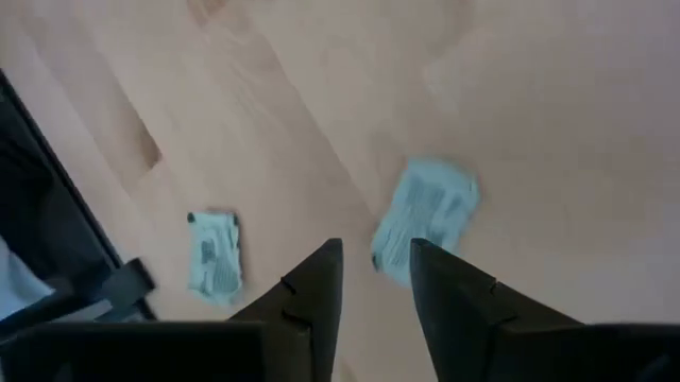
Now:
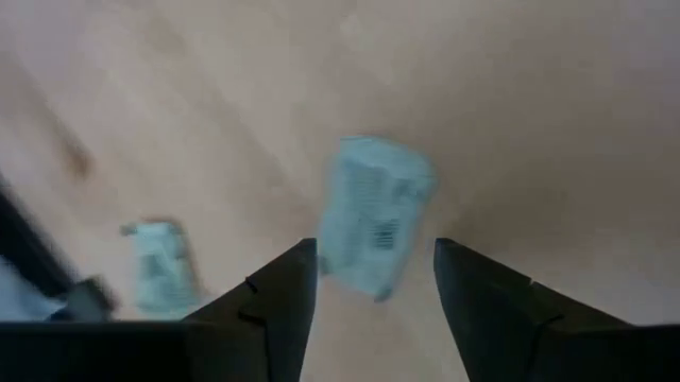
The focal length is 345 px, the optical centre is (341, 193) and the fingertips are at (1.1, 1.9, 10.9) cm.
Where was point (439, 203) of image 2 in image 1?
[482, 217]
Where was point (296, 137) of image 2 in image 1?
[369, 153]
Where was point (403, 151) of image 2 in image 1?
[458, 172]
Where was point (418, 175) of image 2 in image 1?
[467, 193]
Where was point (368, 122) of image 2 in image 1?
[433, 147]
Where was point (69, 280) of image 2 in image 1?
[118, 260]
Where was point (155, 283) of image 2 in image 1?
[208, 268]
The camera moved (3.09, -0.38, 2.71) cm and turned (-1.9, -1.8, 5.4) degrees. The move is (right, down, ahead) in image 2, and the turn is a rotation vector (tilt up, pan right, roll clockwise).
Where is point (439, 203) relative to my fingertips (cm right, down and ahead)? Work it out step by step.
Match in image 1: (482, 217)
Lens distortion: small
With the camera's turn undone = (482, 217) rotated by (1.9, 1.8, -5.4) degrees = (496, 192)
Shift in x = 496 - 439 = 57 px
Pixels from centre = 496 - 341 = 155 px
Depth = (focal length * move right - pixels from centre * move ahead) / shift = (345 * 3.09 - 155 * 2.71) / 57 = (1066.05 - 420.05) / 57 = 646 / 57 = 11.3 cm
Right of the camera = (x - centre x) * depth / focal length = (439 - 341) * 11.3 / 345 = 3.2 cm
Down from the camera = (y - centre y) * depth / focal length = (203 - 193) * 11.3 / 345 = 0.3 cm
Offset = (right, down, depth) - fingertips = (3.2, 0.3, 11.3) - (1.1, 1.9, 10.9) = (2.1, -1.6, 0.4) cm
Would closing now pinch that exact spot? maybe
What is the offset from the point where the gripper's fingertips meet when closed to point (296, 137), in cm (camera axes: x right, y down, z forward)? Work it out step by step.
Match in image 1: (369, 153)
Lens distortion: small
With the camera's turn undone = (369, 153) rotated by (1.9, 1.8, -5.4) degrees = (376, 138)
Shift in x = 376 - 296 = 80 px
Pixels from centre = 376 - 341 = 35 px
Depth = (focal length * move right - pixels from centre * move ahead) / shift = (345 * 3.09 - 35 * 2.71) / 80 = (1066.05 - 94.85) / 80 = 971.2 / 80 = 12.1 cm
Right of the camera = (x - centre x) * depth / focal length = (296 - 341) * 12.1 / 345 = -1.6 cm
Down from the camera = (y - centre y) * depth / focal length = (137 - 193) * 12.1 / 345 = -2.0 cm
Offset = (right, down, depth) - fingertips = (-1.6, -2.0, 12.1) - (1.1, 1.9, 10.9) = (-2.7, -3.9, 1.2) cm
Would closing now pinch that exact spot? no
